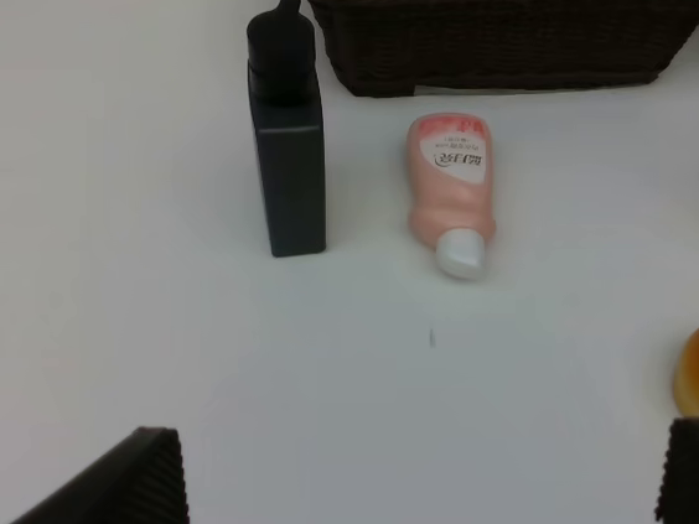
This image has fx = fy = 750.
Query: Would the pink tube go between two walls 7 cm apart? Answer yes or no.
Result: Yes.
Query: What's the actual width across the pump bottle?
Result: Best guess: 3.4 cm.
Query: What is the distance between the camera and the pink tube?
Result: The pink tube sits about 44.5 cm away.
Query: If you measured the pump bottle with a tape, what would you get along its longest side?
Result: I'd say 14.1 cm.
